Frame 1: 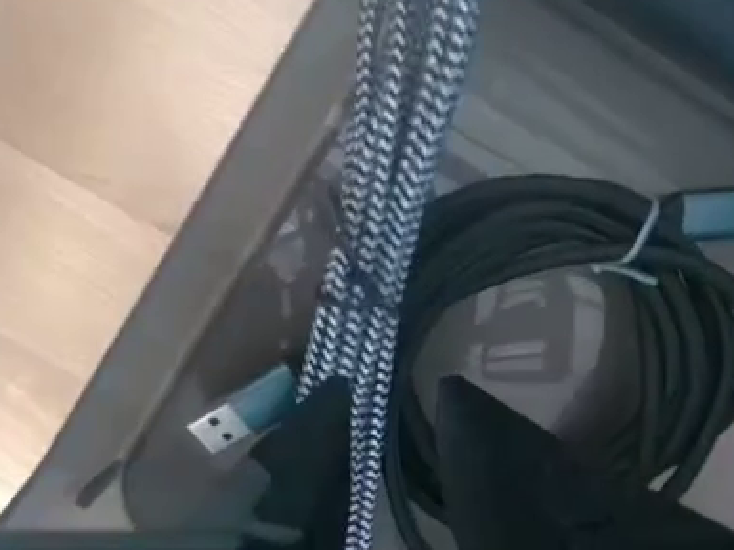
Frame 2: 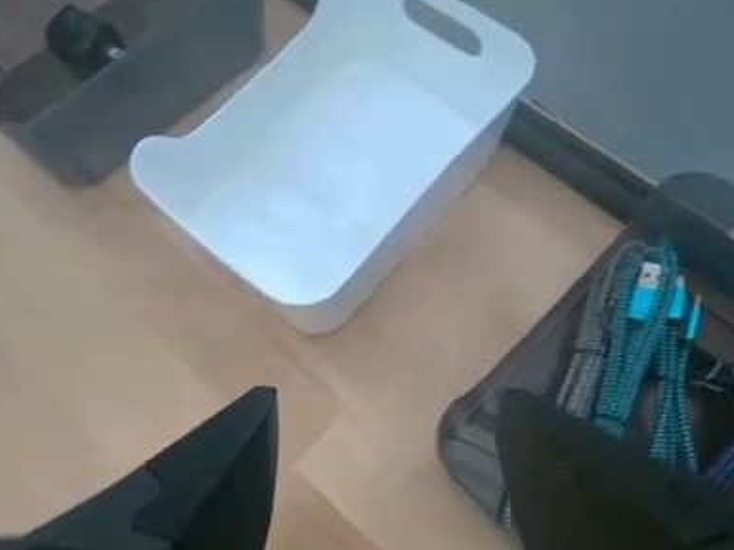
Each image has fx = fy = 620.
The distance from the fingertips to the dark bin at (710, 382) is 28.8 centimeters.
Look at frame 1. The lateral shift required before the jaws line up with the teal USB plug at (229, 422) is 3.4 centimeters to the left.
